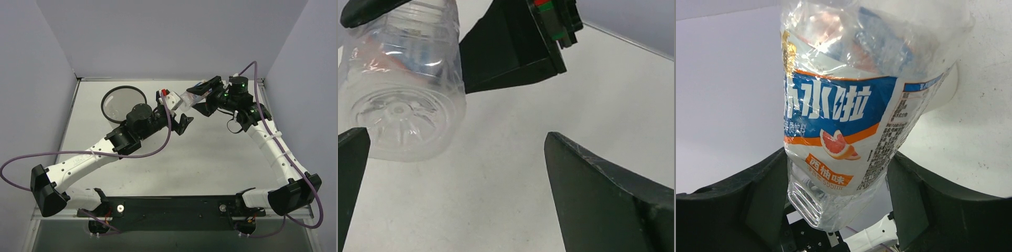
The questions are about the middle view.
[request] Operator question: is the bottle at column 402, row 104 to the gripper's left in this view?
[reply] yes
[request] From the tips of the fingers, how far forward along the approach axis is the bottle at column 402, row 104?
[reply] The bottle at column 402, row 104 is 6 millimeters ahead.
